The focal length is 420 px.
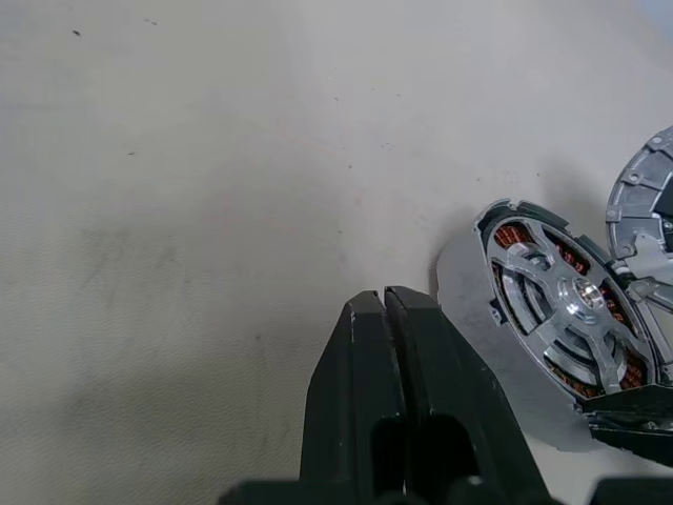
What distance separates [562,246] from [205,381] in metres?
0.14

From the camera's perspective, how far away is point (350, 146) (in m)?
0.16

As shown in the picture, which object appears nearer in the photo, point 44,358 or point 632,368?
point 44,358

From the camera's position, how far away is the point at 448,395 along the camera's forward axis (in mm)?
62

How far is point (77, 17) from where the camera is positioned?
133 mm

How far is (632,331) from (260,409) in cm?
13.9

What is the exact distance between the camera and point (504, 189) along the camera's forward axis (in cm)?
19.5

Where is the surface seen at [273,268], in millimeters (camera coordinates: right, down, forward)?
(-19, 4, 124)

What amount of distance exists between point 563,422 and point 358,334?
0.09 m

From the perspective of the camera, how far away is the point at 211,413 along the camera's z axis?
0.10m

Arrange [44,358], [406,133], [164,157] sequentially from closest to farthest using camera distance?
[44,358] < [164,157] < [406,133]

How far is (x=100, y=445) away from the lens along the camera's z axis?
0.09m

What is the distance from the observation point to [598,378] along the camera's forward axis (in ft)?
0.44

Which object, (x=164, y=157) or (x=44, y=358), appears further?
(x=164, y=157)

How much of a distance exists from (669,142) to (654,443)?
4.44 inches

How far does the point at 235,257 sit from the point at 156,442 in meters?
0.05

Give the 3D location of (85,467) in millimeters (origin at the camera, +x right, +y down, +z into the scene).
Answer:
(-53, 45, 86)

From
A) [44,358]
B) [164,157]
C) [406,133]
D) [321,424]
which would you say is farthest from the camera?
[406,133]

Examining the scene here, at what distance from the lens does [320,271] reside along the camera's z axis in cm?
13.0

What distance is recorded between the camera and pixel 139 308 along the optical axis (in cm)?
10.4

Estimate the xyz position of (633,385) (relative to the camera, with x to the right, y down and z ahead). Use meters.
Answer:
(0.101, 0.044, 0.139)

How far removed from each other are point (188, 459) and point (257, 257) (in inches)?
2.19

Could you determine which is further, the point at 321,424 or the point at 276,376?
the point at 276,376
